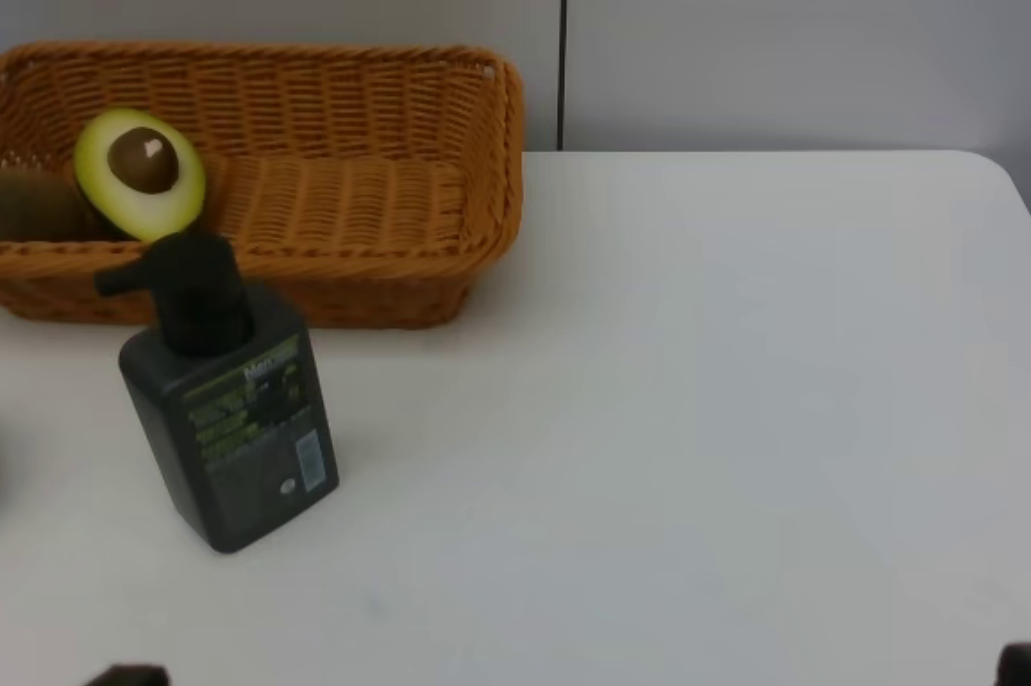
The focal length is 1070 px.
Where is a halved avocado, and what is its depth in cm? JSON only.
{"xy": [140, 168], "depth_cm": 55.7}
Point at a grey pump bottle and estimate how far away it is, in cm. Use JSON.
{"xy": [231, 418], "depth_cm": 40.7}
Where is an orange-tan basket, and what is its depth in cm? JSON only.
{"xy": [372, 286], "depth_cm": 51.3}
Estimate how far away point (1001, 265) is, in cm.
59.7
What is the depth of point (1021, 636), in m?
0.43
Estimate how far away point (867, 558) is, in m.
0.46
